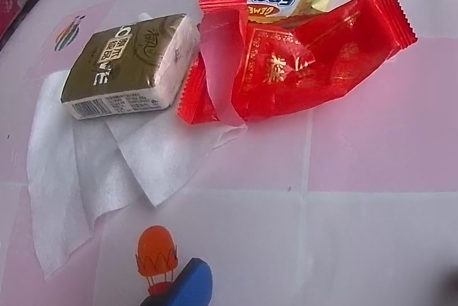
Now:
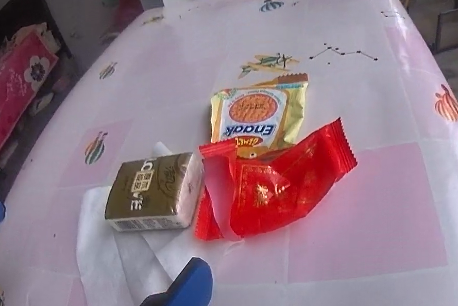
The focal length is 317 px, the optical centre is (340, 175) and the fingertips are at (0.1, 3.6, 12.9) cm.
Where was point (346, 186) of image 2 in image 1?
[388, 74]
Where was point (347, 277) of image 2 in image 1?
[393, 187]
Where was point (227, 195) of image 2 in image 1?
[229, 64]
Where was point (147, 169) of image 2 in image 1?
[122, 35]
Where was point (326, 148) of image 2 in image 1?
[374, 17]
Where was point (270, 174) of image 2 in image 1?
[291, 44]
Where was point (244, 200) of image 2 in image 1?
[252, 74]
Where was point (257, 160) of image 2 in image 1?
[274, 25]
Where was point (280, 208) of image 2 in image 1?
[303, 85]
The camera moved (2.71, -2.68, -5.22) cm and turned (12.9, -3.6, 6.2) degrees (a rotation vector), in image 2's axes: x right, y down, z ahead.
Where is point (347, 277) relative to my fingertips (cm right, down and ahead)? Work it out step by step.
In image 1: (393, 187)
Lens distortion: small
With the camera's turn undone = (393, 187) rotated by (-12.9, 3.6, -6.2) degrees = (421, 254)
Shift in x = 421 − 347 = 74 px
Pixels from centre = 421 − 340 = 81 px
Depth = (focal length × move right − pixels from centre × move ahead) / shift = (317 × 2.71 − 81 × (-5.22)) / 74 = (859.07 − (-422.82)) / 74 = 1281.89 / 74 = 17.3 cm
Right of the camera = (x − centre x) × depth / focal length = (347 − 340) × 17.3 / 317 = 0.4 cm
Down from the camera = (y − centre y) × depth / focal length = (277 − 175) × 17.3 / 317 = 5.6 cm
From the fingertips = (right, down, depth) − fingertips = (0.4, 5.6, 17.3) − (0.1, 3.6, 12.9) = (0.3, 2.0, 4.4) cm
Is that point where the fingertips would close? no
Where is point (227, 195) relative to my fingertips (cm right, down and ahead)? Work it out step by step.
In image 1: (229, 64)
Lens distortion: too large to triangulate
Depth ≈ 18.5 cm
Right of the camera ≈ -6.9 cm
Down from the camera ≈ 1.2 cm
From the fingertips = (right, down, depth) − fingertips = (-6.9, 1.2, 18.5) − (0.1, 3.6, 12.9) = (-7.0, -2.4, 5.6) cm
Is that point where the fingertips would close? no
